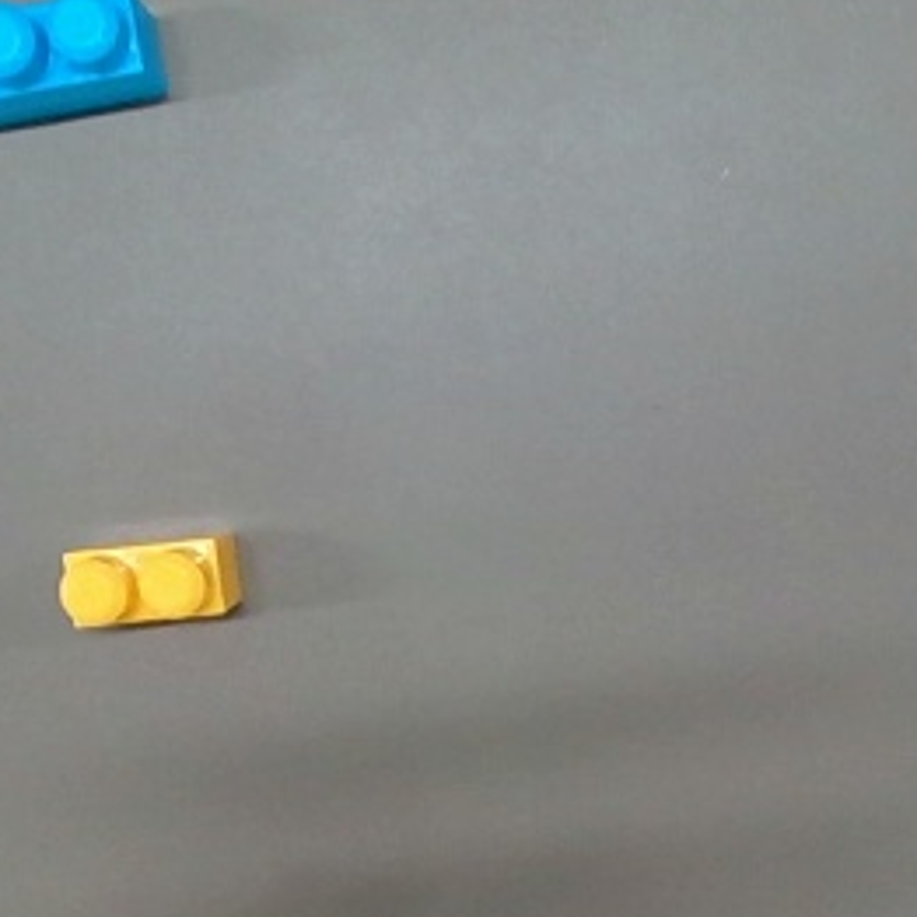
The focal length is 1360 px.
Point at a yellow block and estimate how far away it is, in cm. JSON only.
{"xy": [166, 579], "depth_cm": 53.7}
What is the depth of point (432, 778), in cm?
59.3
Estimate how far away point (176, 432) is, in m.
0.57
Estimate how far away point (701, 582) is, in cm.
57.4
